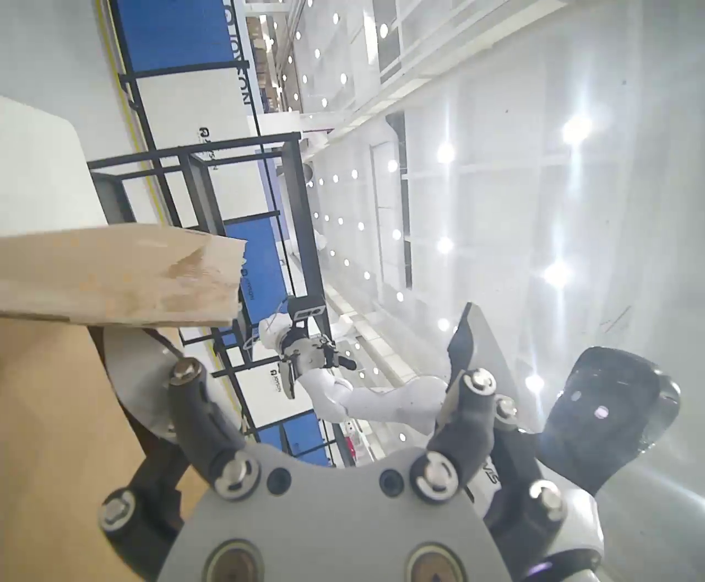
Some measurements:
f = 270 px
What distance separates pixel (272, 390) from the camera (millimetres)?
roughly 3480 millimetres

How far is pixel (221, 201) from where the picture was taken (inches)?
roughly 106.5 inches

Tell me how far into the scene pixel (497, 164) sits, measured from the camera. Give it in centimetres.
roughly 405.8 centimetres

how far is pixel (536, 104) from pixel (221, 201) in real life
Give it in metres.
roughly 4.403 metres

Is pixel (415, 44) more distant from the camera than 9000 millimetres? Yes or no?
no

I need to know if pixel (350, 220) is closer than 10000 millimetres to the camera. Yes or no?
yes

